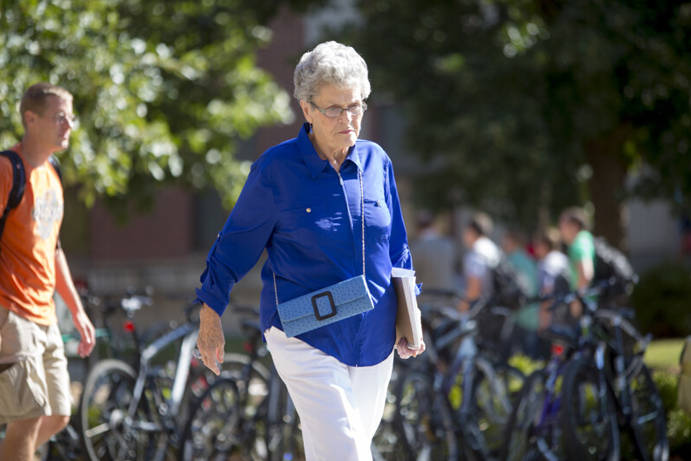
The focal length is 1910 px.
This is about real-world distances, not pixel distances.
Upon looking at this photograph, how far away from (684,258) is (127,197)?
878 inches

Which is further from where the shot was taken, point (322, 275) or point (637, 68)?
point (637, 68)

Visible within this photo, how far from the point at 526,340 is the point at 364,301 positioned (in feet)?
60.1

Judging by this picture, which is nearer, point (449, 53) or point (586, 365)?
point (586, 365)

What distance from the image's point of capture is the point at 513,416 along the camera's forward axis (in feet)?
38.3

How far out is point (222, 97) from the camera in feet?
72.3

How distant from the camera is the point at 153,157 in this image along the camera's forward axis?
48.3 ft

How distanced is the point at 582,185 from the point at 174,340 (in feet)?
40.2

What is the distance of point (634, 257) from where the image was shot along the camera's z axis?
4706 cm

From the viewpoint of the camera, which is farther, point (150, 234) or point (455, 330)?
point (150, 234)

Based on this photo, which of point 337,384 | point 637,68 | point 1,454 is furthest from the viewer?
point 637,68

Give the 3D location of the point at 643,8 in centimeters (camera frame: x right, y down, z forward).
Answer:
(283, -211, 1809)

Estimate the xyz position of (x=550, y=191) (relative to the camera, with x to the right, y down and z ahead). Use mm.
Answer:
(2446, -467, 22765)

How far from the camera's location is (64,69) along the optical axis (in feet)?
42.7

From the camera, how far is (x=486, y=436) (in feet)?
44.5

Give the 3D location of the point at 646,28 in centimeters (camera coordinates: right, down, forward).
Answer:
(284, -191, 1803)

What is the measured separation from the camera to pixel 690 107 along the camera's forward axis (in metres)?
18.6

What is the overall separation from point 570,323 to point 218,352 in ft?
49.6

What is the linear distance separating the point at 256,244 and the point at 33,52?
5.85 metres

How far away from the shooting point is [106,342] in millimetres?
12477

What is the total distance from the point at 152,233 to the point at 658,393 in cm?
3189

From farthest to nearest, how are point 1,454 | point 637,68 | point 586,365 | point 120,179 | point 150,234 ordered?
point 150,234 → point 637,68 → point 120,179 → point 586,365 → point 1,454

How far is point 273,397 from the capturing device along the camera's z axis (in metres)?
11.6
